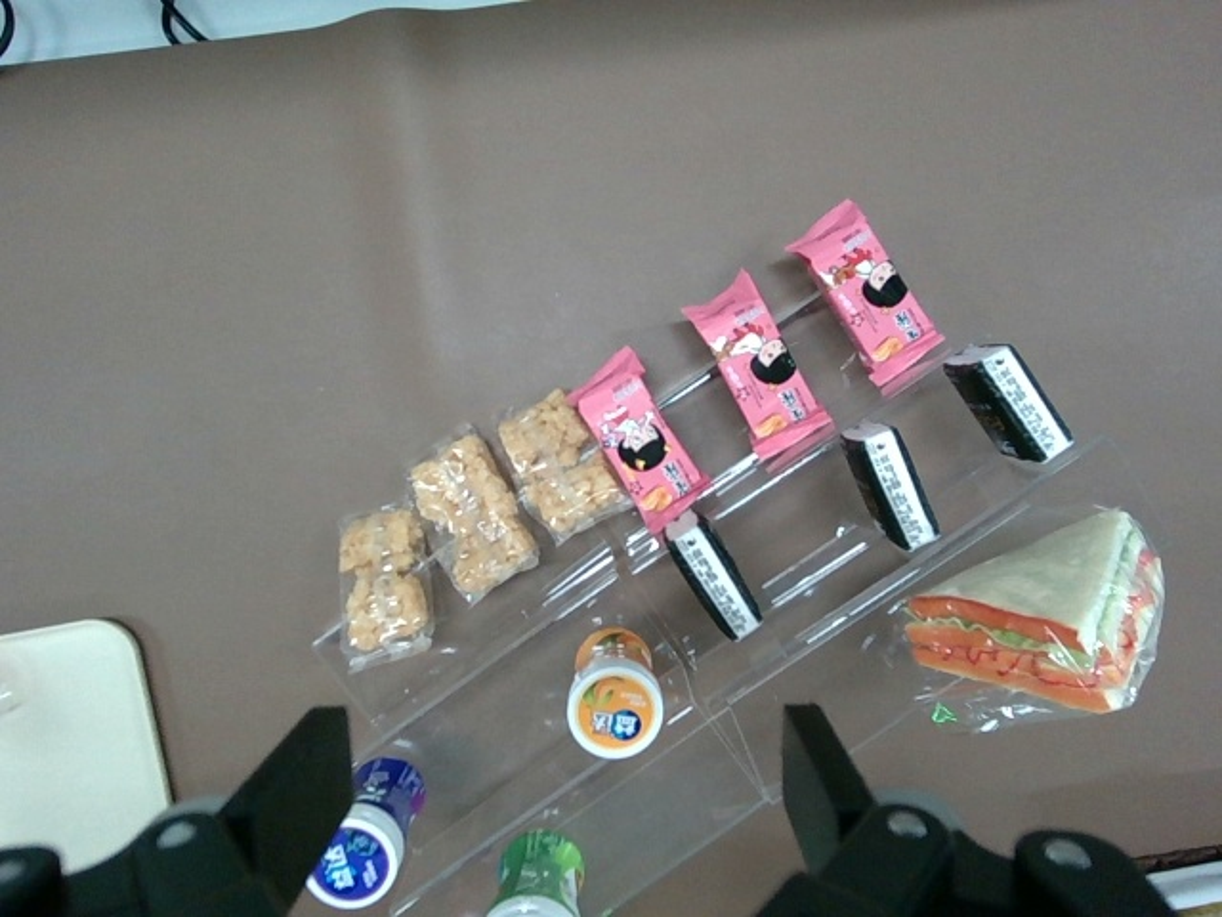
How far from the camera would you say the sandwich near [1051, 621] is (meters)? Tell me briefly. The depth of the sandwich near [1051, 621] is 0.345 meters.
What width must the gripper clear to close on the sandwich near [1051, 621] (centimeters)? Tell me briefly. The sandwich near [1051, 621] is roughly 11.9 centimeters across.
